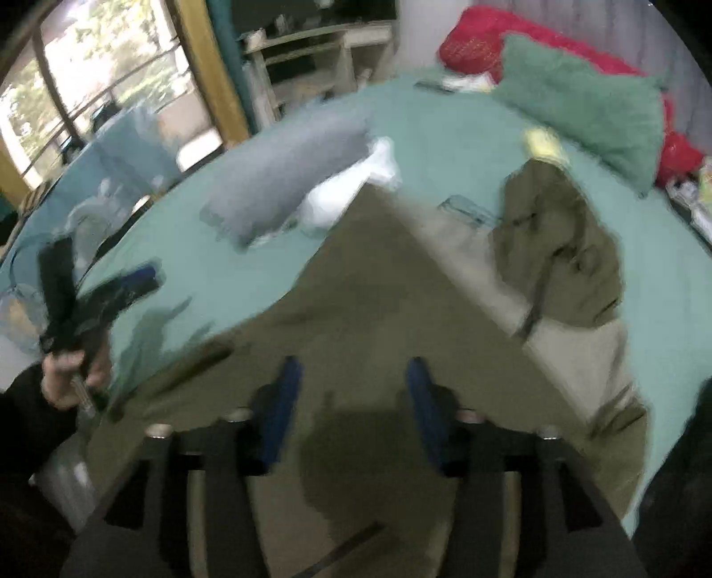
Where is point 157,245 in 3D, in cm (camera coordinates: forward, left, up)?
(46.1, 41.5, 10.2)

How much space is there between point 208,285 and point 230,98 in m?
1.332

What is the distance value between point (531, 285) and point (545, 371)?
0.107 m

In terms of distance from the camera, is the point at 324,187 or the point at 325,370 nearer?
the point at 325,370

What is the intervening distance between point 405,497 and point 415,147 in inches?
23.58

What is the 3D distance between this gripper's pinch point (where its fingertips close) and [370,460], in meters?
0.158

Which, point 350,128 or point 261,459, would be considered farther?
point 350,128

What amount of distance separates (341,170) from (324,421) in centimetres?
34.0

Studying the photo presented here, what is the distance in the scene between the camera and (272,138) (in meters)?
0.395

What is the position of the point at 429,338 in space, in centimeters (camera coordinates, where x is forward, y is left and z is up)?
(29.0, -8.2, -4.9)

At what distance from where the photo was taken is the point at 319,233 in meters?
0.406

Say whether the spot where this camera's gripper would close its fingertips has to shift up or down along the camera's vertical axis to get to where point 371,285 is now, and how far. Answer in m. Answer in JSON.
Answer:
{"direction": "up", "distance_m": 0.046}

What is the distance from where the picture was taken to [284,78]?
4.198 feet

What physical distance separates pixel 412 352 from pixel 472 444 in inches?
8.72

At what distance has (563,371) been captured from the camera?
237 mm

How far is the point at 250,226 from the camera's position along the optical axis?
1.221 feet

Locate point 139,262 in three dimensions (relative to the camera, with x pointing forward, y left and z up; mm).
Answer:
(446, 457, 66)

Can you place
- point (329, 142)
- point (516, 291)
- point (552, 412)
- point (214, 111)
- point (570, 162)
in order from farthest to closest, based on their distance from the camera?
1. point (214, 111)
2. point (570, 162)
3. point (329, 142)
4. point (516, 291)
5. point (552, 412)

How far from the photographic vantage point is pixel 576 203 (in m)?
0.286

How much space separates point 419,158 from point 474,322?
1.195 ft

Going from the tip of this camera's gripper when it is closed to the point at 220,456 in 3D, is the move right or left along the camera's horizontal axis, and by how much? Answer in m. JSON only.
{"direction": "left", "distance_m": 0.037}

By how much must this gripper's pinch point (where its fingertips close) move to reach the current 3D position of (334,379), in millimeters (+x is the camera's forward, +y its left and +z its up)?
(149, 22, -54)

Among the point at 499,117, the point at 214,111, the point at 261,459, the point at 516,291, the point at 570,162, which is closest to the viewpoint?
the point at 261,459

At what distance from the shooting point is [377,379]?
10.82 inches

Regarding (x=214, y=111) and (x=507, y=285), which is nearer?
(x=507, y=285)

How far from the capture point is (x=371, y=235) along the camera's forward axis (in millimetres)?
330

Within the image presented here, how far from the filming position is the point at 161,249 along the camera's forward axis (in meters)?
0.452
